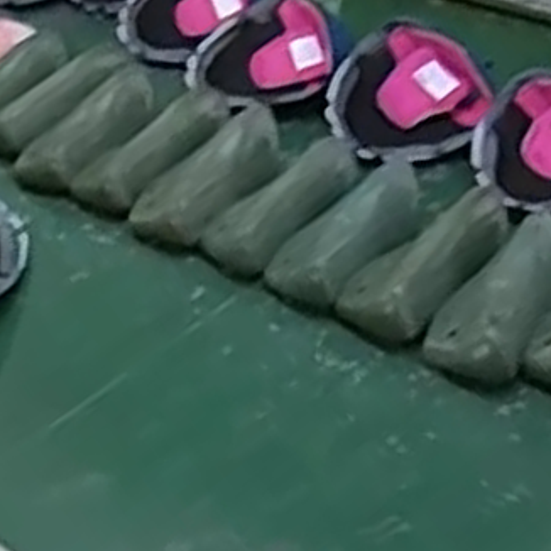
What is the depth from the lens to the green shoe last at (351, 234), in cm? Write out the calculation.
Edge pixels: (277, 295), (414, 169)
True size across the view ≈ 14.1 cm
Size in pixels = sqrt((414 - 277)^2 + (295 - 169)^2) = 186 px
Focal length ≈ 1240 px
Distance from the camera = focal length * true size / size in pixels = 1240 * 14.1 / 186 = 94.0 cm
